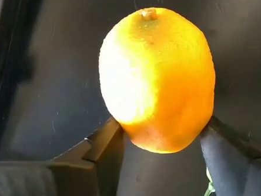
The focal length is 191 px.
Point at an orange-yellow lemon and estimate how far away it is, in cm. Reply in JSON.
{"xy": [156, 78], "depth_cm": 7.2}
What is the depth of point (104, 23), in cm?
12.3
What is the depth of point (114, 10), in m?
0.120
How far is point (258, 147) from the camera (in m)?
0.069
